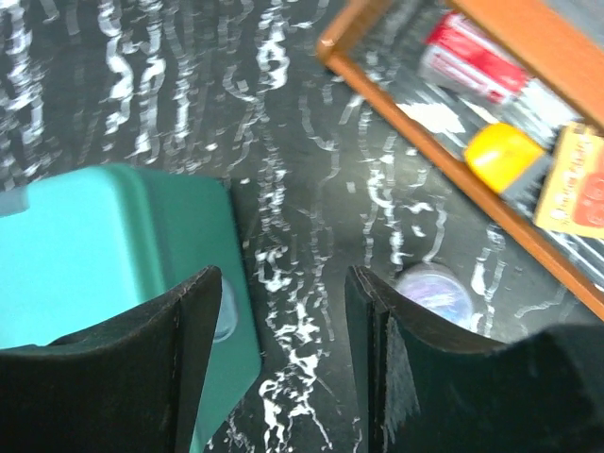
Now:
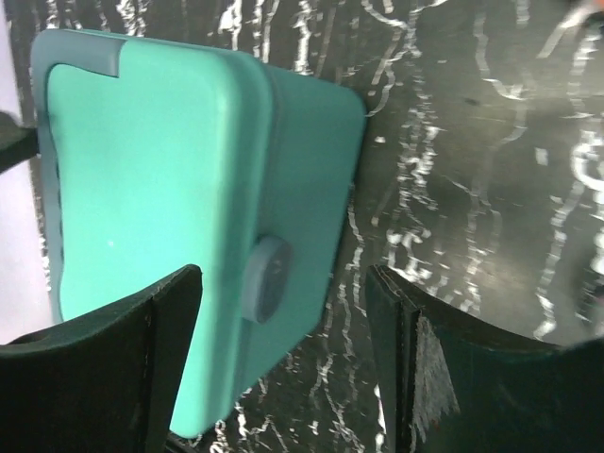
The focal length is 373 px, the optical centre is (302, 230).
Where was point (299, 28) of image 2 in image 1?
[177, 100]
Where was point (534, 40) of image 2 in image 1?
[336, 113]
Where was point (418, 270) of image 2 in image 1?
[281, 279]
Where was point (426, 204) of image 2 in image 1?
[281, 227]
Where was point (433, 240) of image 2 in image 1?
[289, 253]
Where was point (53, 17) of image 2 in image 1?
out of view
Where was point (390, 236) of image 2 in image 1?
[258, 255]
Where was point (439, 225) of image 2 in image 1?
[292, 241]
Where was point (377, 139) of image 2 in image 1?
[242, 181]
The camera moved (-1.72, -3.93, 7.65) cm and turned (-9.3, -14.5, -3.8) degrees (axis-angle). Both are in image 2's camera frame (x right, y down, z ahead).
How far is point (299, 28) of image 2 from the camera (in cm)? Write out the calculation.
In image 1: (177, 100)
Lens distortion: small
Corrected for the turn = (177, 100) rotated by (9.3, 14.5, 3.8) degrees = (282, 30)
Parallax in x = 282 − 299 = -17 px
Pixels from centre = 282 − 302 = -20 px
Depth = (focal length × move right − pixels from centre × move ahead) / parallax = (373 × (-1.72) − (-20) × 7.65) / (-17) = (-641.56 − (-153)) / (-17) = -488.56 / (-17) = 28.7 cm
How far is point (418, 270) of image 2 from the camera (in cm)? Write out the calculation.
In image 1: (281, 279)
Lens distortion: small
Corrected for the turn = (281, 279) rotated by (9.3, 14.5, 3.8) degrees = (375, 220)
Parallax in y = 220 − 270 = -50 px
Pixels from centre = 220 − 230 = -10 px
Depth = (focal length × move down − pixels from centre × move ahead) / parallax = (373 × (-3.93) − (-10) × 7.65) / (-50) = (-1465.89 − (-76.5)) / (-50) = -1389.39 / (-50) = 27.8 cm
